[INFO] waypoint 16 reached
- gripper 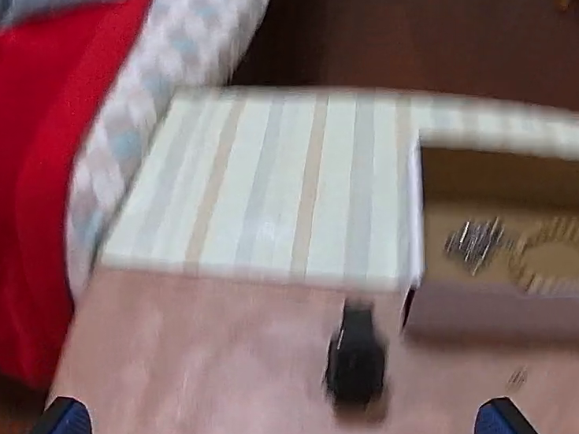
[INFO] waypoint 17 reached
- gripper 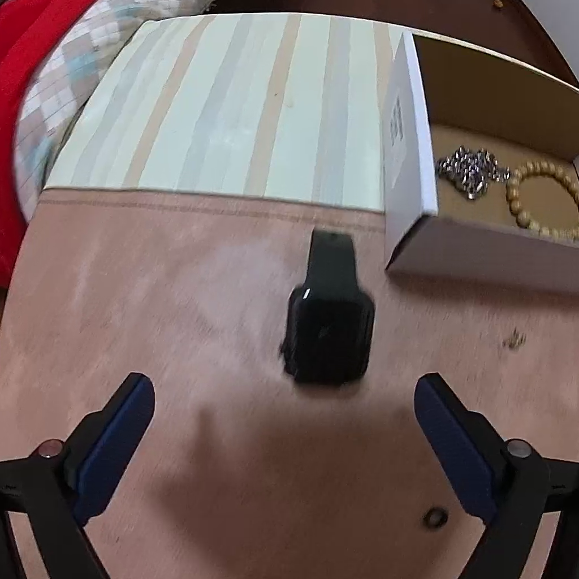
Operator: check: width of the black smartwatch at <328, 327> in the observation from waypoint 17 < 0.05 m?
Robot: Yes.
